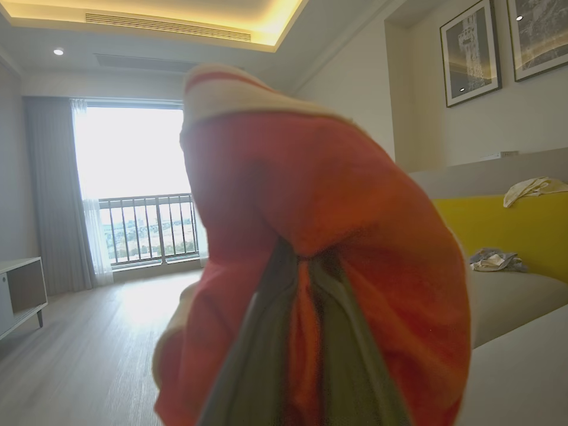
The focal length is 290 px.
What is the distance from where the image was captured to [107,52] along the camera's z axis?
2618mm

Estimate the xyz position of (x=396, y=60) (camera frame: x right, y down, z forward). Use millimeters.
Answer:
(848, -1168, 2080)

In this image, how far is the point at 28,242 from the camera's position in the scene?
265.3 centimetres

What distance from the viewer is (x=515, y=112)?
149.7 centimetres

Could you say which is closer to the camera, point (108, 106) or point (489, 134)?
point (489, 134)

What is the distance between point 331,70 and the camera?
8.971 ft

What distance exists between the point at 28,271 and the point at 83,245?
1.06 meters

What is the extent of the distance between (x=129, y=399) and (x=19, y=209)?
224.8 cm

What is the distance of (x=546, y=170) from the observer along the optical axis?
1.16 metres

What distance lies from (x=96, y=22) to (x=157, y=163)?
1.38 metres

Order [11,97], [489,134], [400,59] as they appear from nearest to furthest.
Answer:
[489,134]
[400,59]
[11,97]

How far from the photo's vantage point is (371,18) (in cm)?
215.2

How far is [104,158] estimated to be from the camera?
3075 mm

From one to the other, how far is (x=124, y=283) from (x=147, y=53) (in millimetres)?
2212

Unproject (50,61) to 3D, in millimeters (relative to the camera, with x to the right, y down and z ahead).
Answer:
(-2095, -1364, 2657)

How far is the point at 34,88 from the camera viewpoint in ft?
8.79

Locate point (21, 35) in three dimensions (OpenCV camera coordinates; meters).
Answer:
(-2.054, -1.388, 2.280)

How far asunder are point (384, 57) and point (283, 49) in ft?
3.54

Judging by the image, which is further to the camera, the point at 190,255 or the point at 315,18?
the point at 190,255

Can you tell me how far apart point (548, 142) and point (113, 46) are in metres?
3.28

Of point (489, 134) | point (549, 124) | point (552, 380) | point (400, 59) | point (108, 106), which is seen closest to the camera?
point (552, 380)

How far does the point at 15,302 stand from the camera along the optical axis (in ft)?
5.64

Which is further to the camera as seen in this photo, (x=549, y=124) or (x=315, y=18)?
(x=315, y=18)
